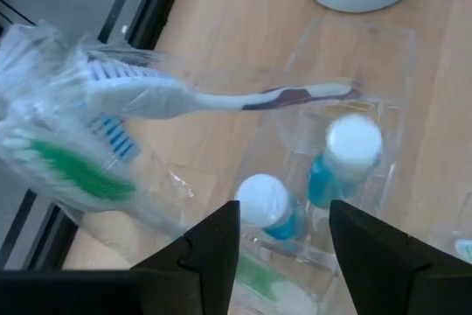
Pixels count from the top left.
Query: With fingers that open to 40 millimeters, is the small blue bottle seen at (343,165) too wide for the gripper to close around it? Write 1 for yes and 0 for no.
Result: 0
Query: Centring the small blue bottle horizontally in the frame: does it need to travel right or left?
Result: Left.
